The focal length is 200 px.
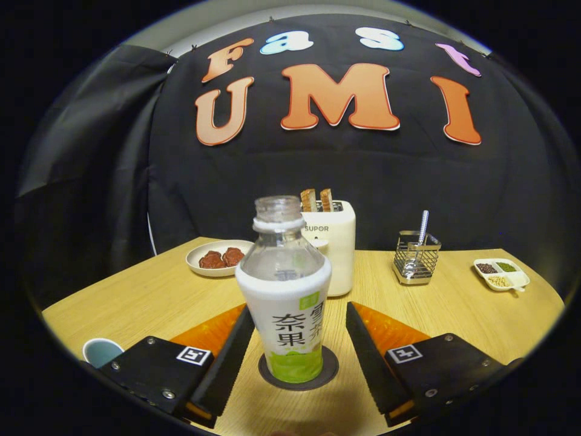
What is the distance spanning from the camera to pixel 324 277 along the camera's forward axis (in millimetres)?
100

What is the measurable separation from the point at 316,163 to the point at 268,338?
0.499 m

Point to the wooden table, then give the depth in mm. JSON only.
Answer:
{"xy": [162, 297], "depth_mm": 304}

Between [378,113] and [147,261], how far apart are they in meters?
0.822

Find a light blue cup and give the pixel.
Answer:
[102, 352]

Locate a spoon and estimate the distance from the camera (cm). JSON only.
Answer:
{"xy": [423, 229], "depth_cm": 34.0}

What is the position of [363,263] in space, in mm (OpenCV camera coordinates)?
(162, 115, 411)

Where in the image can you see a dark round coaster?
[327,367]

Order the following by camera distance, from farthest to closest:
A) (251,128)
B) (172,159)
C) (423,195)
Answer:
(172,159), (251,128), (423,195)

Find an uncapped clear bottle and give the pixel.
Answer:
[285,297]

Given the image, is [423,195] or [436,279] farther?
[423,195]

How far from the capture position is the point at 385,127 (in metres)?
0.434

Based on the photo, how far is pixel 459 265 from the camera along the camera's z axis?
341mm

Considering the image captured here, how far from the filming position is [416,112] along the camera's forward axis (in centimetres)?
39.4

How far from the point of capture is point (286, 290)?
9.1 cm

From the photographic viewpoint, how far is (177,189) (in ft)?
2.446

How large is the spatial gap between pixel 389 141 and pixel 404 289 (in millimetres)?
416

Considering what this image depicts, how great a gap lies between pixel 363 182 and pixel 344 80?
1.191ft

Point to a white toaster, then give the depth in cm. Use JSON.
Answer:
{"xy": [336, 251], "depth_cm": 26.9}

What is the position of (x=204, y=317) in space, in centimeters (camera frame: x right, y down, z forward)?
(-14.2, 18.0, 26.0)

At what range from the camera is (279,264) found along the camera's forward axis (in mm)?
99

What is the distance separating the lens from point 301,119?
0.502m

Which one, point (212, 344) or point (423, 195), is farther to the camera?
point (423, 195)
